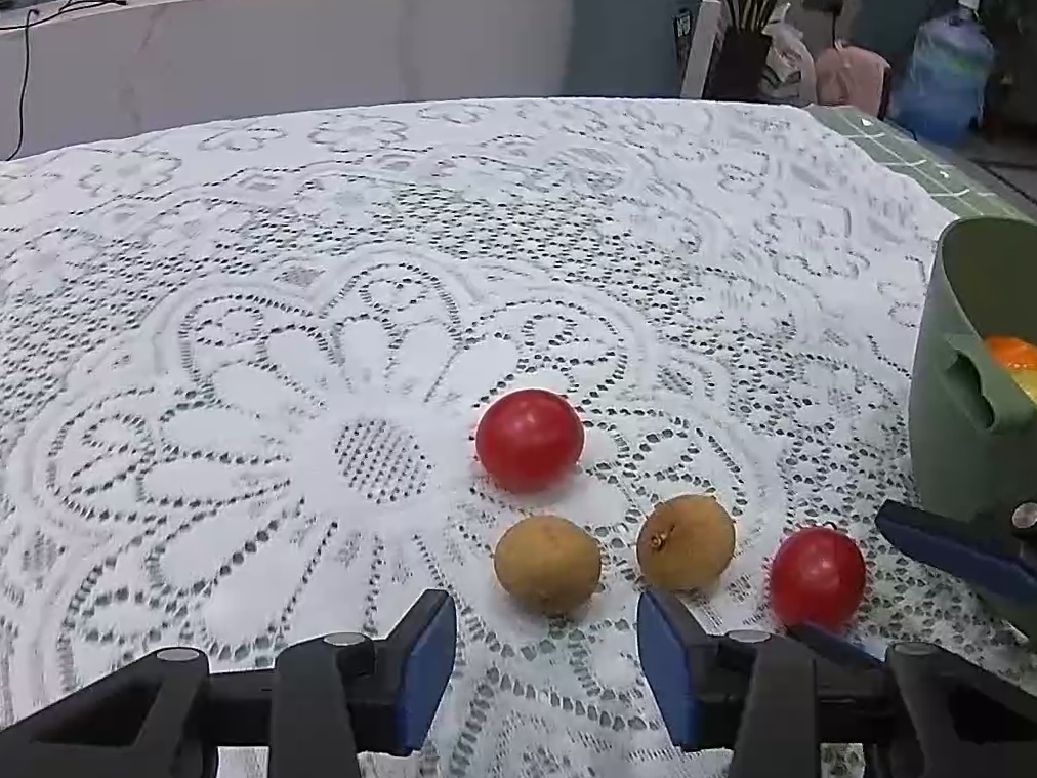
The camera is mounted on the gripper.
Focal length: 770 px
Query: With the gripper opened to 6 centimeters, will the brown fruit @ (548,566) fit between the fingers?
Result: Yes
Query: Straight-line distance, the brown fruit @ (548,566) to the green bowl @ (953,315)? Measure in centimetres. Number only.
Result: 13.1
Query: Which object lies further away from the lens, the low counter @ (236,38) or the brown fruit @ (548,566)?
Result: low counter
